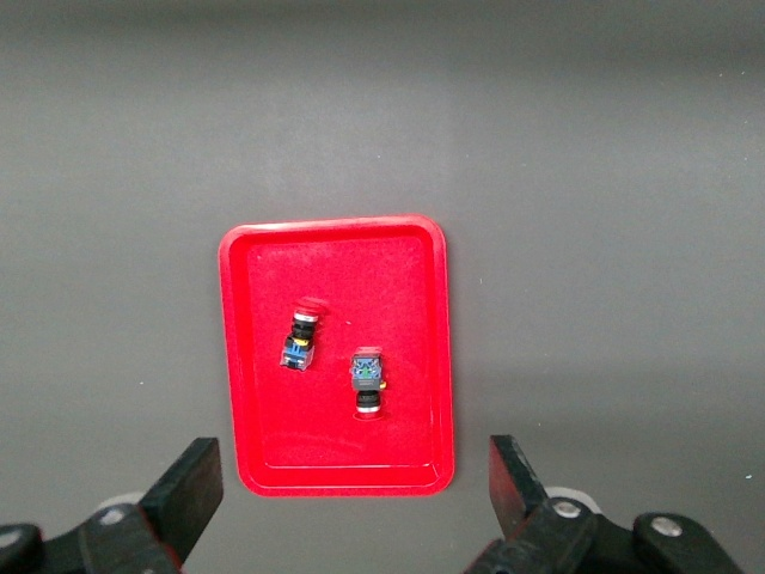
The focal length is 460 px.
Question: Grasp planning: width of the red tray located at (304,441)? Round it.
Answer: 0.27 meters

